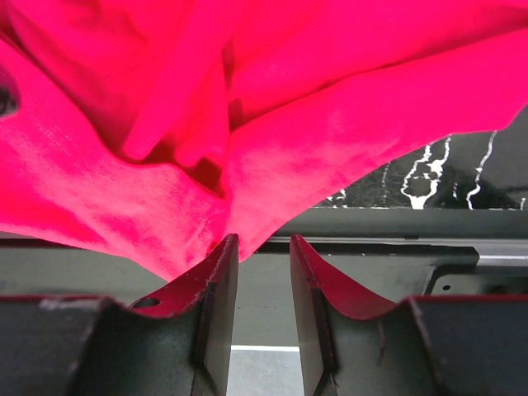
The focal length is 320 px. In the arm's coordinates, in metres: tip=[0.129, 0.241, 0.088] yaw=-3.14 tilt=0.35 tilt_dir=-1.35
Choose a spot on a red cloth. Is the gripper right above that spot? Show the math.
Red cloth: at (176, 125)
Where the gripper would land: (272, 180)
Gap right in the image ≈ -0.052 m
Gap up in the image ≈ 0.039 m
Image right, in the arm's axes = (cos(yaw), sin(yaw)) = (cos(-3.14), sin(-3.14)) = (-1.000, -0.002)
Image up, in the arm's axes = (-sin(yaw), cos(yaw)) = (0.002, -1.000)
Move = gap right × image right + gap up × image up = -0.052 × (-1.000, -0.002) + 0.039 × (0.002, -1.000) = (0.052, -0.039) m
New position = tip + move = (0.129, 0.241) + (0.052, -0.039) = (0.181, 0.202) m
Distance to move = √(0.052² + (-0.039)²) = 0.065 m
Lined up (within 0.02 m)? 0.065 ≥ 0.02, so no
